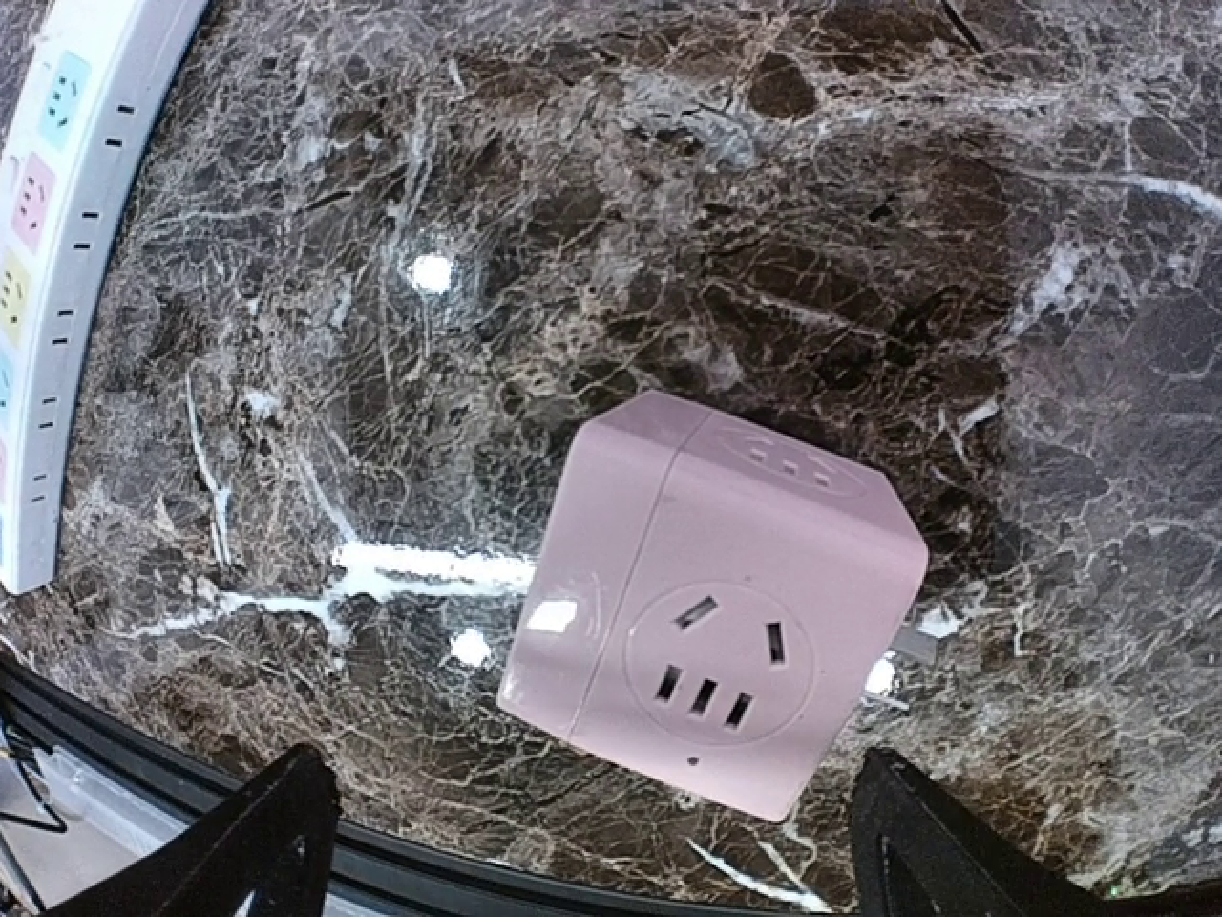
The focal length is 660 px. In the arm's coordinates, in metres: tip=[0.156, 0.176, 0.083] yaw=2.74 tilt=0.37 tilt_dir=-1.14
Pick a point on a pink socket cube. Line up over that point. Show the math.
Pink socket cube: pixel (728, 581)
Going straight down, the gripper lands at: (617, 743)
Gap right in the picture ≈ 0.017 m
Gap up in the picture ≈ 0.032 m
Picture right, in the arm's axes = (cos(yaw), sin(yaw)) = (cos(2.74), sin(2.74)) = (-0.920, 0.391)
Picture up, in the arm's axes = (-sin(yaw), cos(yaw)) = (-0.391, -0.920)
Move = gap right · picture right + gap up · picture up = 0.017 · (-0.920, 0.391) + 0.032 · (-0.391, -0.920) = (-0.028, -0.023) m
Goal = tip + move = (0.156, 0.176) + (-0.028, -0.023) = (0.128, 0.153) m
Length of the move = √((-0.028)² + (-0.023)²) = 0.036 m
Lined up before moving (within 0.02 m)? 0.036 ≥ 0.02, so no
